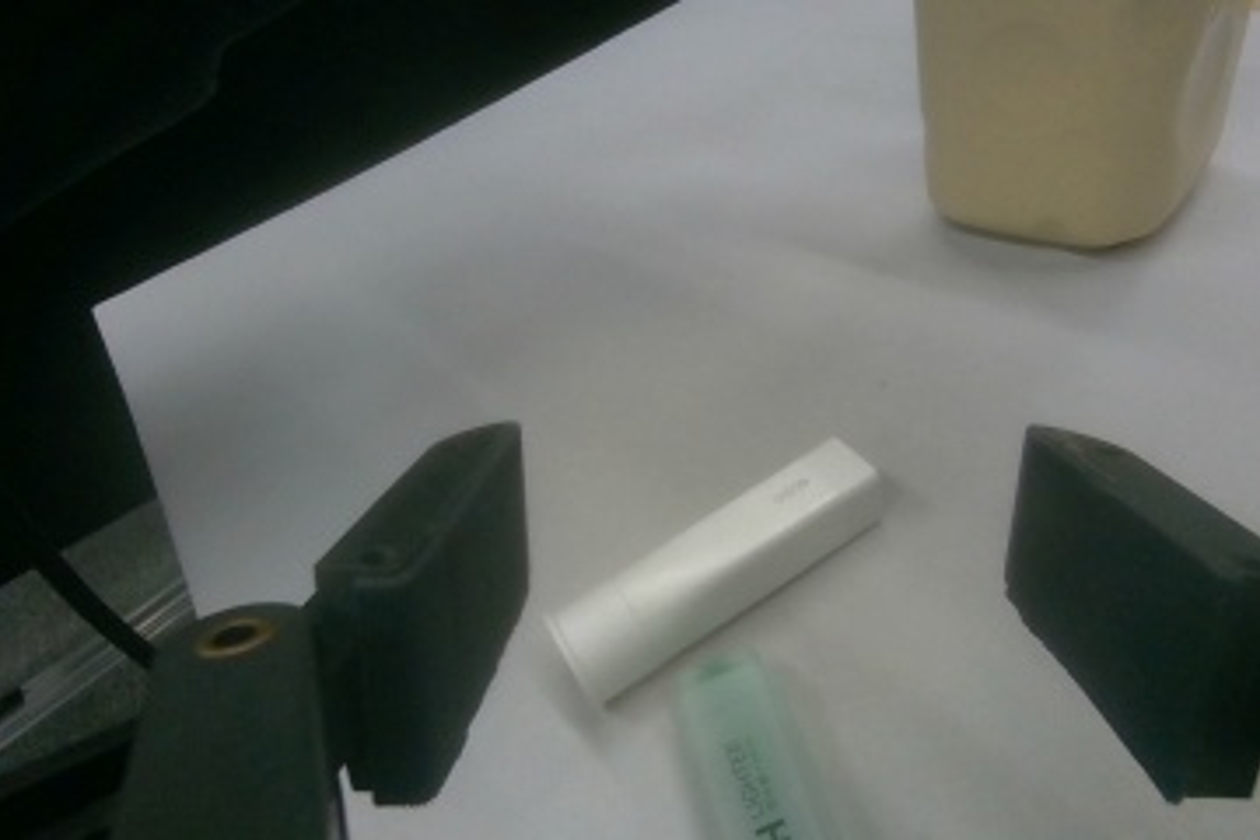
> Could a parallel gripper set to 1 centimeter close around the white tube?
No.
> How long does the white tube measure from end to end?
About 8.8 centimeters.
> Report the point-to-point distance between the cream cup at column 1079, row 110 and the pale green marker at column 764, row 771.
About 20.4 centimeters.
